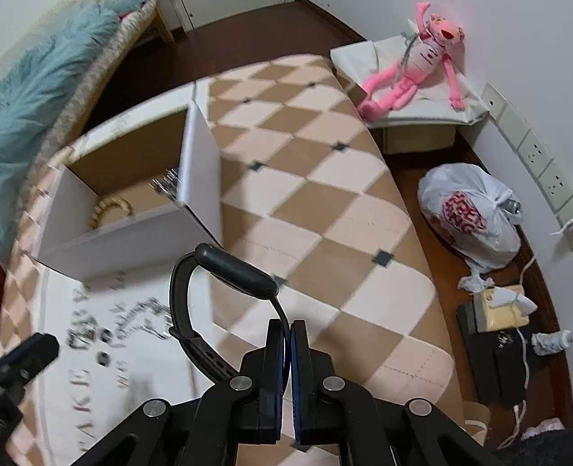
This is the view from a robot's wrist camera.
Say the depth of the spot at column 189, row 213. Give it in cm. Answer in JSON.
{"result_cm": 17.8}
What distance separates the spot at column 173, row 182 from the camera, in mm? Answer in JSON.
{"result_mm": 270}
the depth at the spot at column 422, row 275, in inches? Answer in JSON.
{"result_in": 7.5}
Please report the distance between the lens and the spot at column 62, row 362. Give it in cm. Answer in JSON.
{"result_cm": 20.1}
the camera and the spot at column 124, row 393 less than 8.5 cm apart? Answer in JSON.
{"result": false}
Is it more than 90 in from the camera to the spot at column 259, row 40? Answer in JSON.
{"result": false}
